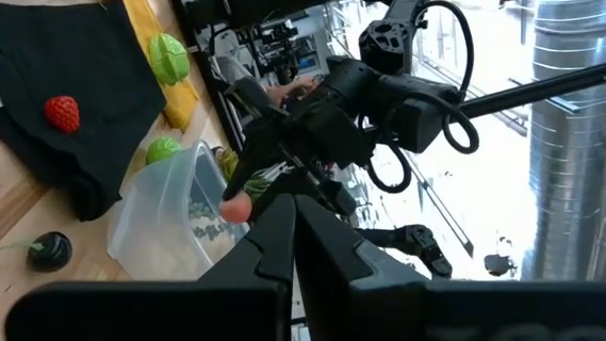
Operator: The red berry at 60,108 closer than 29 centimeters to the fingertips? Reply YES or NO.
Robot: YES
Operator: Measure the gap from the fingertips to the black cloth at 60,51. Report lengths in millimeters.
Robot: approximately 280 millimeters
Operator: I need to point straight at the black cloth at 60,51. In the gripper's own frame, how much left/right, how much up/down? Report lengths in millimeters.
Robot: 187 millimeters to the left and 36 millimeters up
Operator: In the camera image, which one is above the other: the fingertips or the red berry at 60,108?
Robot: the red berry at 60,108
